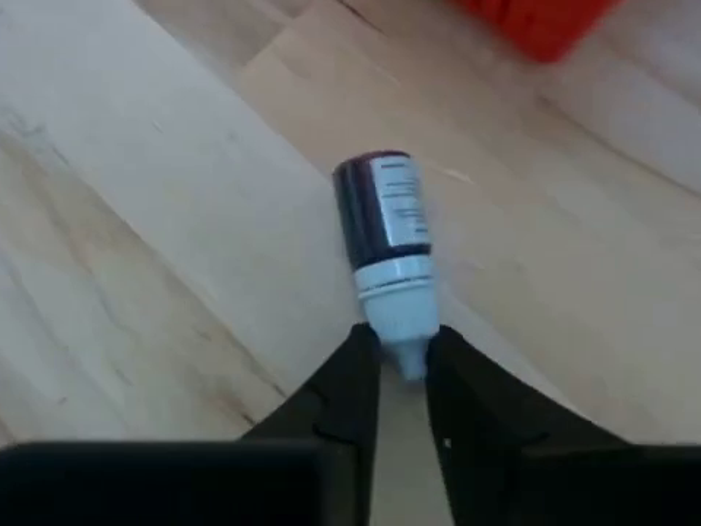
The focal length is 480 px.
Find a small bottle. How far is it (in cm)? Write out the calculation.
Position in the image: (376, 177)
Endpoints: (371, 154), (415, 380)
Size in the image = √((415 − 371)² + (380 − 154)²) = 230 px
Real size ≈ 4.9 cm
Depth = focal length × real size / size in the image = 480 × 4.9 / 230 = 10.2 cm
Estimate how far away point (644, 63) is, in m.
0.117
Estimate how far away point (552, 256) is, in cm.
11.1
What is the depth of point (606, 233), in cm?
11.1
